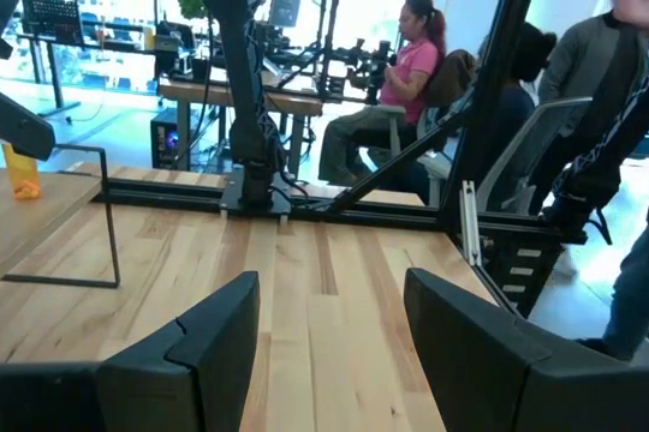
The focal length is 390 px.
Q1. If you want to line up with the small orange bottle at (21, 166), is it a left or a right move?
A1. left

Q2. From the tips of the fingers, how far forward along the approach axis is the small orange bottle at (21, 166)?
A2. around 24.6 cm

